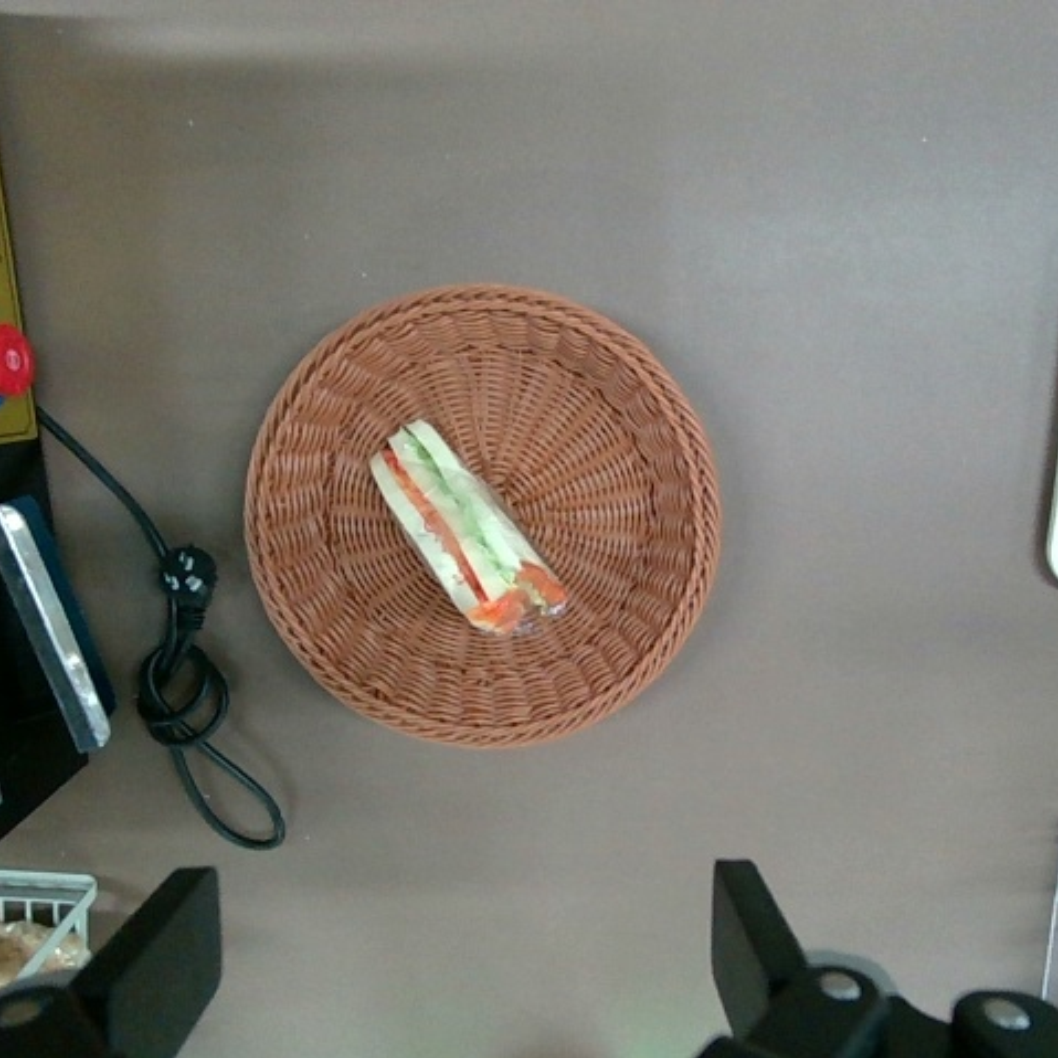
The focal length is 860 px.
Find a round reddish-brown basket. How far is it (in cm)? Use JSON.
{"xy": [606, 418], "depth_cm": 56.6}
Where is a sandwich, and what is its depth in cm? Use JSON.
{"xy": [464, 526], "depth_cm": 49.4}
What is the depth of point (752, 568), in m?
0.597
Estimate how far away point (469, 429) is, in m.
0.561
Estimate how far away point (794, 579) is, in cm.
59.9
